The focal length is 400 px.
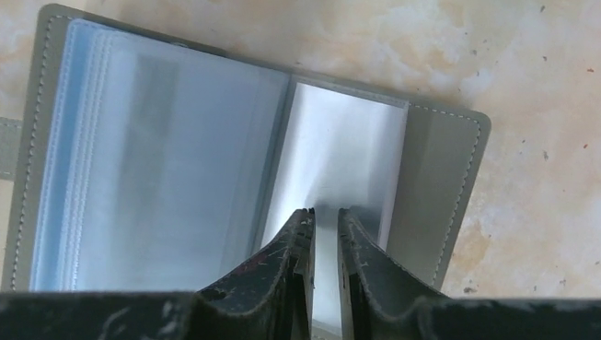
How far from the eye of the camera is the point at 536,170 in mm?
146

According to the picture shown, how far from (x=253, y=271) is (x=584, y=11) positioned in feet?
0.481

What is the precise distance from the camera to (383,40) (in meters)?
0.148

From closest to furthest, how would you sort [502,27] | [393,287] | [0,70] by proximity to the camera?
[393,287], [502,27], [0,70]

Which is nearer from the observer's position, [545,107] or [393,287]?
[393,287]

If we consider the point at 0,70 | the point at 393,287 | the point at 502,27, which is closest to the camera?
the point at 393,287

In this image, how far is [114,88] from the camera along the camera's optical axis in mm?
128

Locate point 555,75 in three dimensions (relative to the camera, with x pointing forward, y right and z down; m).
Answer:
(0.139, 0.095, -0.035)

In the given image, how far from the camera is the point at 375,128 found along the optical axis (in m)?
0.144

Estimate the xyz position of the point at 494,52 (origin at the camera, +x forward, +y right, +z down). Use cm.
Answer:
(14.2, 7.3, -4.4)

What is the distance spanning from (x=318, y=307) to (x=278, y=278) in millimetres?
88

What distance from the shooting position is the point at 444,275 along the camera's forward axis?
15.7cm

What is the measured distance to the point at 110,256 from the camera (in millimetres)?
141

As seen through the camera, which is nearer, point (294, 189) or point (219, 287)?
point (219, 287)

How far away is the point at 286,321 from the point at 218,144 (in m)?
0.081

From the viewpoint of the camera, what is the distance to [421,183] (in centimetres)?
15.0

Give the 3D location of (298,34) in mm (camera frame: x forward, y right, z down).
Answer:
(153, -1, -52)

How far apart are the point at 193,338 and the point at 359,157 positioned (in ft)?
0.381

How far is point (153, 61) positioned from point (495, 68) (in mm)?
121

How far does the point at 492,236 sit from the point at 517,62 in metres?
0.068

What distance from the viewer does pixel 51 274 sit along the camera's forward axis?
0.455ft

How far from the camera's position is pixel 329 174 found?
14.8 cm
